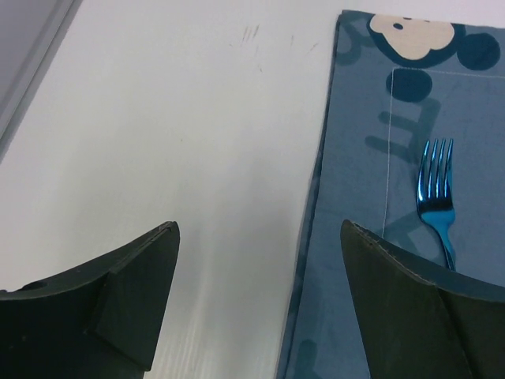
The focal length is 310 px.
**In which lateral direction, left or right, does the slim blue utensil sit relative to the gripper?**
Right.

**How far is it, along the gripper's heading, from the fingertips to the slim blue utensil?**
Approximately 1.6 inches.

